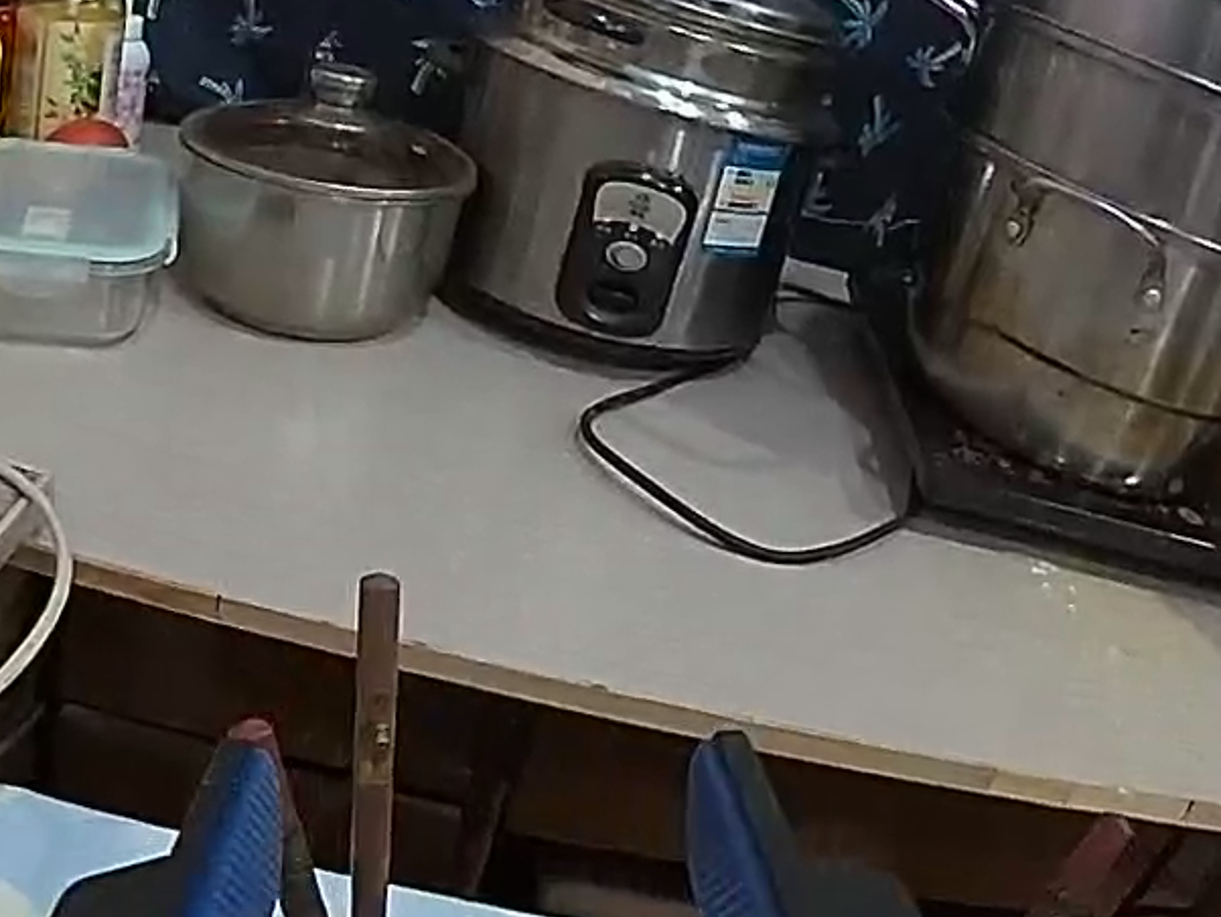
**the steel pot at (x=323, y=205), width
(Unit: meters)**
Approximately 0.175 m

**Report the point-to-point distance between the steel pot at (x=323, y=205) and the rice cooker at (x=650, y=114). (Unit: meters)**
Approximately 0.203 m

